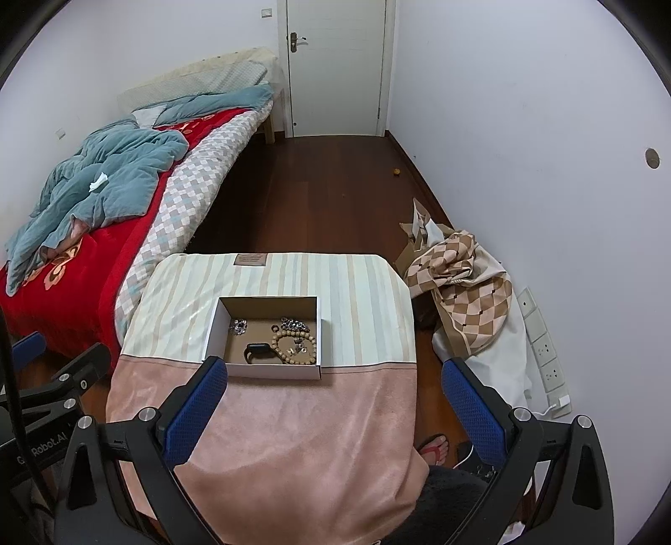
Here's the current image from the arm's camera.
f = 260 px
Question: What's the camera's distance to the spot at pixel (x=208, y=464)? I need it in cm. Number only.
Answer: 30.1

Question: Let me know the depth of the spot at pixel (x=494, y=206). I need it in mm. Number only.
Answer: 841

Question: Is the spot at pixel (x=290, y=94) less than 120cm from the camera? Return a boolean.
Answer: False

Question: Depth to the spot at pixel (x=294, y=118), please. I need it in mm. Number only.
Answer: 1968

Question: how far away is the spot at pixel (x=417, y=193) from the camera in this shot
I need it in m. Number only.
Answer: 1.550

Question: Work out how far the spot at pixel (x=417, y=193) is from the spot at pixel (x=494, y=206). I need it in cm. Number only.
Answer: 76.7

